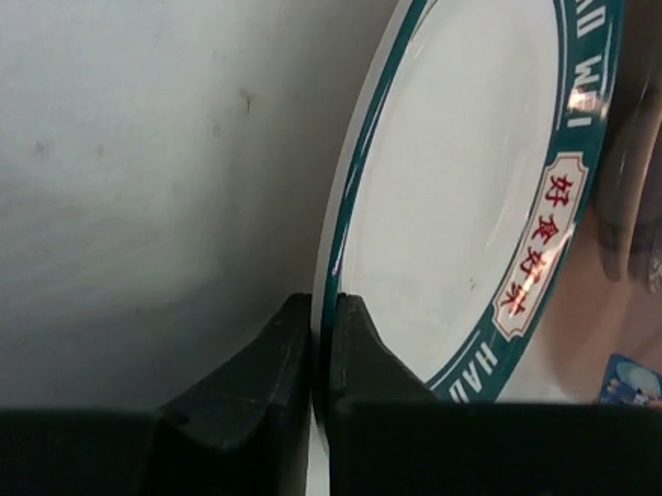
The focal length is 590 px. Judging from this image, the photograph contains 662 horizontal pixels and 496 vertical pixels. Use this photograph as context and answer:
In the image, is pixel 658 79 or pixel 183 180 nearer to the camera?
pixel 183 180

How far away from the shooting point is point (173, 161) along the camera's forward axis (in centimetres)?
10.2

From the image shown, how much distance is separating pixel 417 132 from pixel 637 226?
172 mm

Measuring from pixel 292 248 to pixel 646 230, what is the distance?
0.220 meters

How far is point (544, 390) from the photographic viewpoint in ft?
1.233

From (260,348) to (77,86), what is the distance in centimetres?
5.1

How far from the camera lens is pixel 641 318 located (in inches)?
12.12

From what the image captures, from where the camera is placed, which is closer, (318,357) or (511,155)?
(318,357)

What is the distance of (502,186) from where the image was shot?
24.0cm

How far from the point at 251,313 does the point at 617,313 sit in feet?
0.823

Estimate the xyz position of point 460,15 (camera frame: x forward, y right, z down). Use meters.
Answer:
(0.166, 0.037, -0.066)

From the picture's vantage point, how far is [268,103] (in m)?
0.114

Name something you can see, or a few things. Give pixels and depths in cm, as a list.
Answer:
- plate [463, 174]: 20.5 cm

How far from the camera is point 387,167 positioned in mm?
161

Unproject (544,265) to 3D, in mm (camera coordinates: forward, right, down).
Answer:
(268, 98, 8)

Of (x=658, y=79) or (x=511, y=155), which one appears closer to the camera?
(x=511, y=155)

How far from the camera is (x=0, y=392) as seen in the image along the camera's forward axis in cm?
9.2

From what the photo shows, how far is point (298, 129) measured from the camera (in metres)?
0.124
